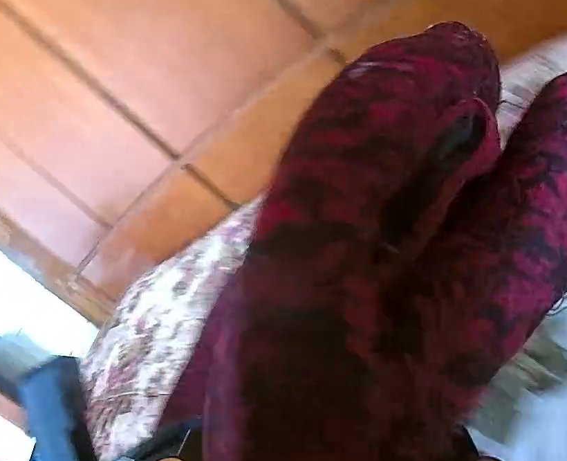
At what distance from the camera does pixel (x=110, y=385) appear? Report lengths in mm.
Pixel (x=110, y=385) sits about 754mm away.
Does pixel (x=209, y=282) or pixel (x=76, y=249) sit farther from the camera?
The more distant is pixel (x=76, y=249).
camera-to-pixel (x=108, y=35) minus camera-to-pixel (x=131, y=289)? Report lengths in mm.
Close to -445mm.
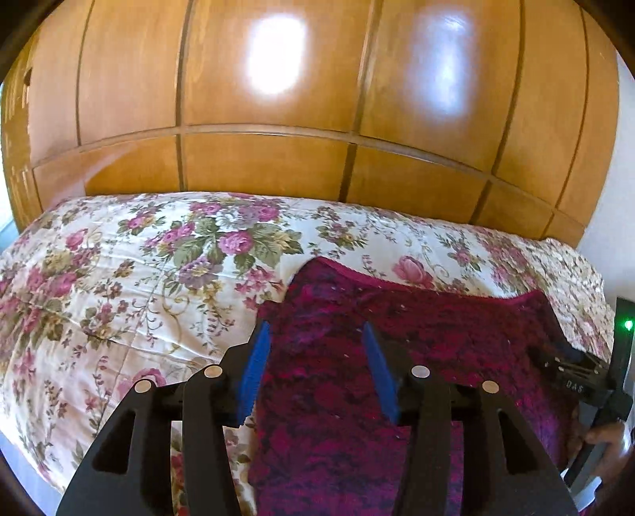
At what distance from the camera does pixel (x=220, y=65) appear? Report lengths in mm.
Pixel (x=220, y=65) sits about 341mm away.
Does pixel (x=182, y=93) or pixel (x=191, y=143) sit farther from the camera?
The more distant is pixel (x=191, y=143).
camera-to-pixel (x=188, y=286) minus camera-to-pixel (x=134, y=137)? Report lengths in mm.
Close to -142mm.
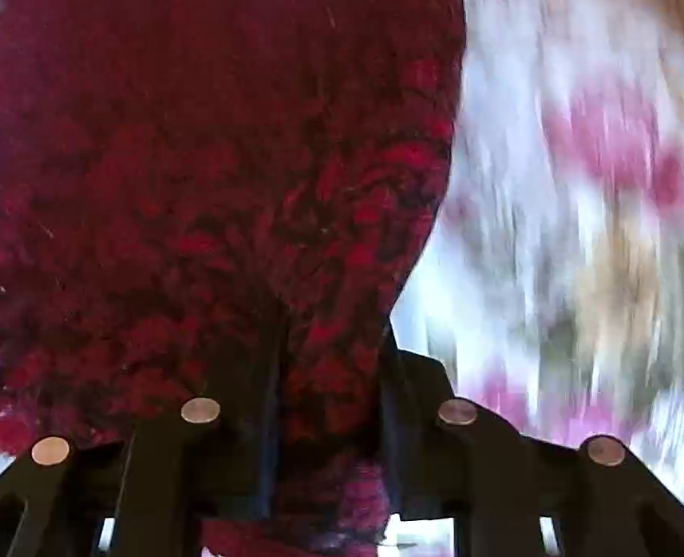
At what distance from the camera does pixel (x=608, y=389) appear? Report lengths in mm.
Pixel (x=608, y=389) sits about 146mm away.
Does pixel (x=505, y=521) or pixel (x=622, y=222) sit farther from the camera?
The more distant is pixel (x=622, y=222).
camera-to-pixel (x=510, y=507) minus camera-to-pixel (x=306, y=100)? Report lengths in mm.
Close to -120mm.
